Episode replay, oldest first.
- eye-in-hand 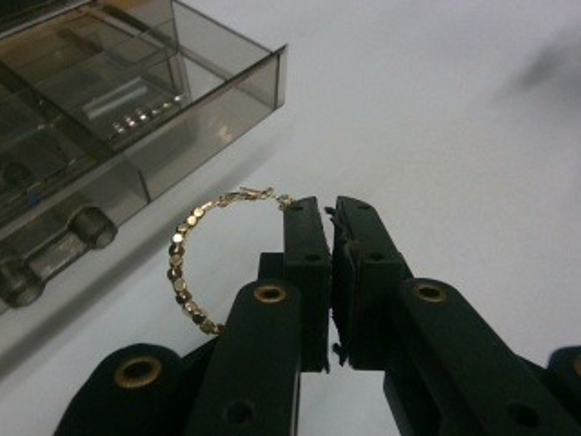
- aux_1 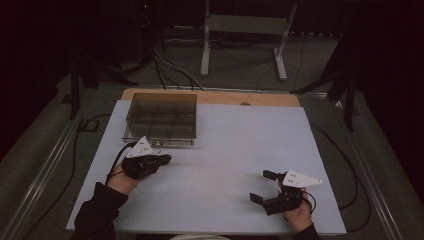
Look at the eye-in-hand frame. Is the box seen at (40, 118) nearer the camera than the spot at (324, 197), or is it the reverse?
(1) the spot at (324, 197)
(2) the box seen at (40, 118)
(2)
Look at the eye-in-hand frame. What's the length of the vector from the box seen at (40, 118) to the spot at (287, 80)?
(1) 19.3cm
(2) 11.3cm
(1)
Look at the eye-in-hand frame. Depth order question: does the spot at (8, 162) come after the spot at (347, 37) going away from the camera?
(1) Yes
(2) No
(2)
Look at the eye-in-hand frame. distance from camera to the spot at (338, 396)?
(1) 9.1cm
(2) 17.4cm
(2)
